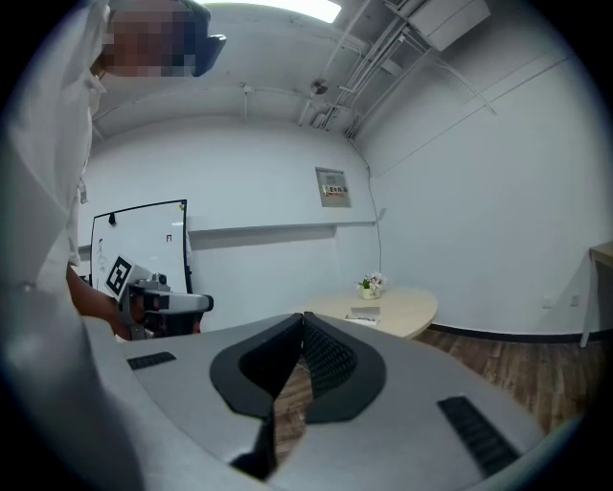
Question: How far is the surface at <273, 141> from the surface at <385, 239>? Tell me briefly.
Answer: The 3D distance between the surface at <273, 141> and the surface at <385, 239> comes to 6.9 feet.

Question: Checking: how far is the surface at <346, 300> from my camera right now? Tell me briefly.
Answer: Measured from the camera, the surface at <346, 300> is 3.4 feet away.

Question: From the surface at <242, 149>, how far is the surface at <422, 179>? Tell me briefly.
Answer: The straight-line distance between the surface at <242, 149> and the surface at <422, 179> is 7.2 feet.

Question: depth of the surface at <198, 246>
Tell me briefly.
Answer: In camera coordinates, the surface at <198, 246> has a depth of 4.3 feet.

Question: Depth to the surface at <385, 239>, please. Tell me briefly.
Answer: Along the camera's viewing axis, the surface at <385, 239> is 6.5 feet out.

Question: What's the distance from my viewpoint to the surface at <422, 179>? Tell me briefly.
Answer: From the lens, the surface at <422, 179> is about 4.4 feet away.

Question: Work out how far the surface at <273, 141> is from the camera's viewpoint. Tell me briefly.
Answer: From the viewpoint of this photo, the surface at <273, 141> is 5.4 feet away.

